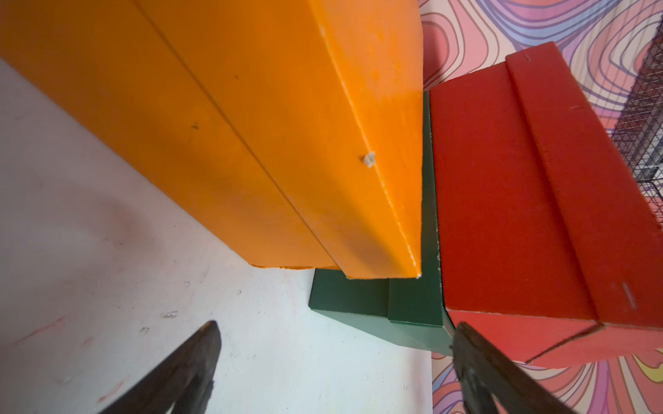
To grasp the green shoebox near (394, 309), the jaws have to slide right.
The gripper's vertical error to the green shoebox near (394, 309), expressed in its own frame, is 2.4 inches down.
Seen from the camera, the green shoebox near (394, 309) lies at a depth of 7.1 inches.
